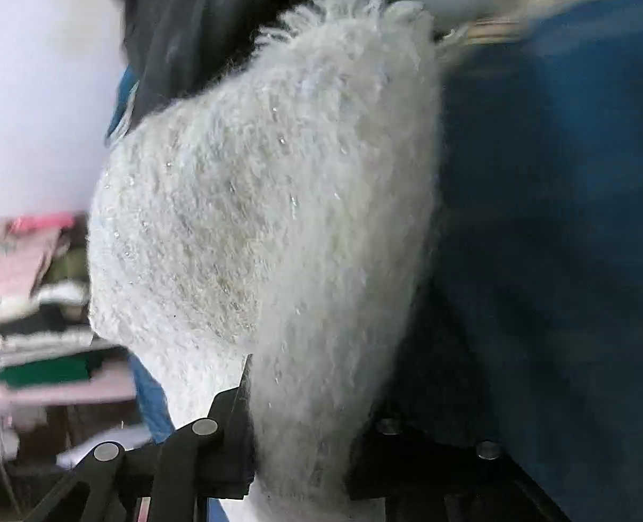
What's the range from the camera to the spot at pixel (x=279, y=378)? Tell me briefly. Answer: 7.6 centimeters from the camera.
Which is more close to camera, the spot at pixel (x=79, y=300) or the spot at pixel (x=534, y=462)? Tell me briefly. Answer: The spot at pixel (x=534, y=462) is nearer the lens.
What is the direct line distance between the spot at pixel (x=318, y=362) and the spot at pixel (x=534, y=462)? Tell me briefly. Answer: Around 8.3 centimeters, point to point.
Are the camera and the spot at pixel (x=78, y=307) separated by more than 200 centimeters? True or false? Answer: False.
What's the z-distance of the spot at pixel (x=330, y=402) from the camera? Tell me briefly. Answer: About 7.2 centimeters from the camera.
